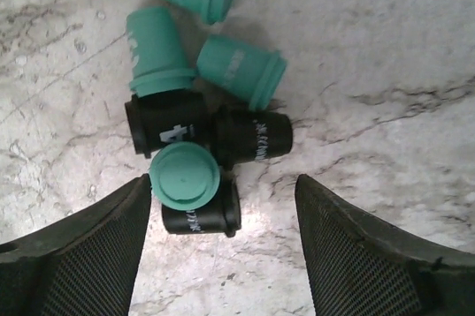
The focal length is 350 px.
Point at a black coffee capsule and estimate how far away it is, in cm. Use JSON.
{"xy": [172, 116], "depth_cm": 18.4}
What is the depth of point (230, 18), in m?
0.201
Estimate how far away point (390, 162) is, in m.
0.223
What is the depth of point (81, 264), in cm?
8.2
